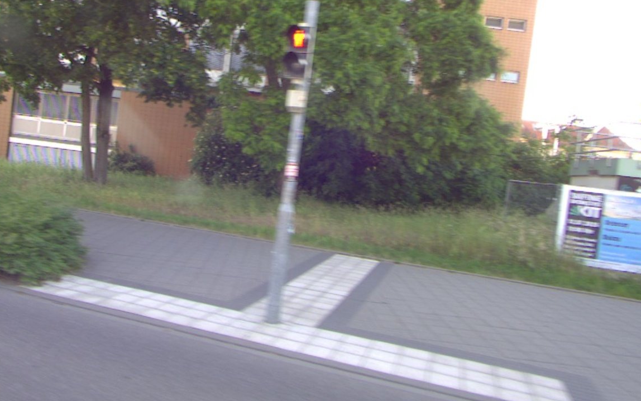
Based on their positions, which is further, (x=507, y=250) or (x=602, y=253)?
(x=602, y=253)

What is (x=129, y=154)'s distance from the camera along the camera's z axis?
26.7 m

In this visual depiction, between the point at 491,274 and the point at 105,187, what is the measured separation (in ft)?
36.0

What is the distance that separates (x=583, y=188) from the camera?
52.0 ft

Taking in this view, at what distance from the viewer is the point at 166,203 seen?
561 inches

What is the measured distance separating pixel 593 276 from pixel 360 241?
15.1 ft

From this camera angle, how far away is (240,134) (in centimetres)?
1306

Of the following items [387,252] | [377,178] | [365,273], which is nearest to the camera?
[365,273]

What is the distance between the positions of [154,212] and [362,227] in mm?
5316

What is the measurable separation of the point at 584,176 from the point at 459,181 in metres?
6.17

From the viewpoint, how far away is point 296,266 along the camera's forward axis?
979 centimetres

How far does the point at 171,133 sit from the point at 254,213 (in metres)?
14.3

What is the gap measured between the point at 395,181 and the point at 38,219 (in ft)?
50.9

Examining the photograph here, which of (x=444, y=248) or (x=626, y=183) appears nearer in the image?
(x=444, y=248)

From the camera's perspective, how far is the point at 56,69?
15111mm

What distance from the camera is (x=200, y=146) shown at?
2525 cm

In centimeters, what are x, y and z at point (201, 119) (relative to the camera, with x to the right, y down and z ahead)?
(-322, -212, 1459)

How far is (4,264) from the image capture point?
6.23 meters

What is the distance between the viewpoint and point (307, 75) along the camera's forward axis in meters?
5.79

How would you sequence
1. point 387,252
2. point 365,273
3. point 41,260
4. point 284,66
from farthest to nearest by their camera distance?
point 387,252 → point 365,273 → point 41,260 → point 284,66

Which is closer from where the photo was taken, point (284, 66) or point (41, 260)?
point (284, 66)

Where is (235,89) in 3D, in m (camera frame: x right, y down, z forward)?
(-2.03, -2.55, 12.89)

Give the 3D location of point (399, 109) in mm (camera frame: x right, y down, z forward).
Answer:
(1981, -2251, 14463)
